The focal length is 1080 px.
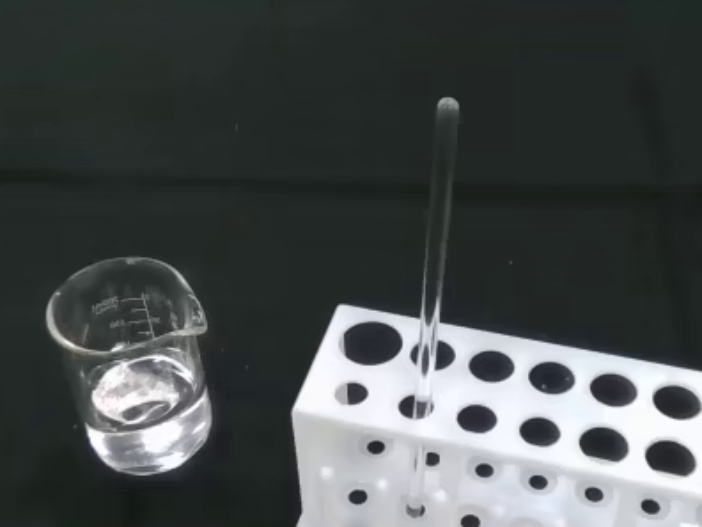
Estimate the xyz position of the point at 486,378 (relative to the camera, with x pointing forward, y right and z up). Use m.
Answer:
(0.524, 0.066, -0.056)

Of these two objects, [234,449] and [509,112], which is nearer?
[234,449]

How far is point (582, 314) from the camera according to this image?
0.643 meters

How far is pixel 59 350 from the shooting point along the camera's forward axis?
51.8cm

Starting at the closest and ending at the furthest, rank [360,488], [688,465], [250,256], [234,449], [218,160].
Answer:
[688,465], [360,488], [234,449], [250,256], [218,160]

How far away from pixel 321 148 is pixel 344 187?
0.047 metres

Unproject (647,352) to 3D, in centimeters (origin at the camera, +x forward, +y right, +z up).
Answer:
(62.0, 17.2, -5.1)

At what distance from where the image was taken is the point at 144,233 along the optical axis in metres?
0.711

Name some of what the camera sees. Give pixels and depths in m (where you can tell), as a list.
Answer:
- glass rod (433, 286)
- glass beaker (133, 382)
- white test tube rack (545, 497): 0.468 m

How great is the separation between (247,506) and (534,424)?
0.158 m

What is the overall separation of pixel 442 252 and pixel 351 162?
1.113ft

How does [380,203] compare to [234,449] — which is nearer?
[234,449]

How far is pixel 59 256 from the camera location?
2.288 ft

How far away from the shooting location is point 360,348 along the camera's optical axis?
55.6cm

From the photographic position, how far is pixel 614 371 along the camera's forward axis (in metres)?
0.496

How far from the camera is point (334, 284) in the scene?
2.197ft

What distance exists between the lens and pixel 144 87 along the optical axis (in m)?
0.832

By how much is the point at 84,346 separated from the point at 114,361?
0.054 m
